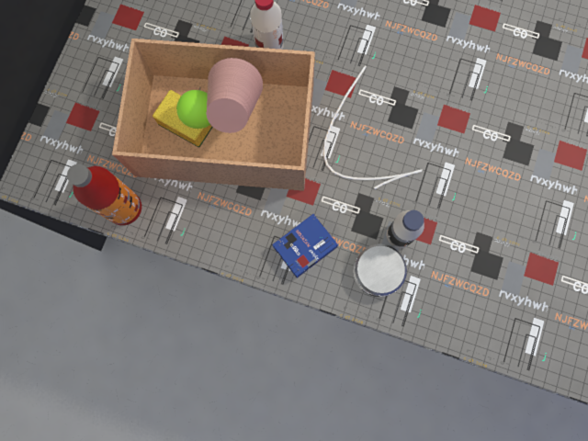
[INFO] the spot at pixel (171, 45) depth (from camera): 0.90 meters
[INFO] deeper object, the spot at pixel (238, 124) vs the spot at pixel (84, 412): The spot at pixel (84, 412)
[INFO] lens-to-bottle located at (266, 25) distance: 0.91 meters
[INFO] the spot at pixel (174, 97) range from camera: 0.96 meters
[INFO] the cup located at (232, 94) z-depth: 0.82 meters
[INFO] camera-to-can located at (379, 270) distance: 0.89 meters
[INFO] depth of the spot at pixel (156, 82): 1.01 meters
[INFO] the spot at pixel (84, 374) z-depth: 1.61 meters
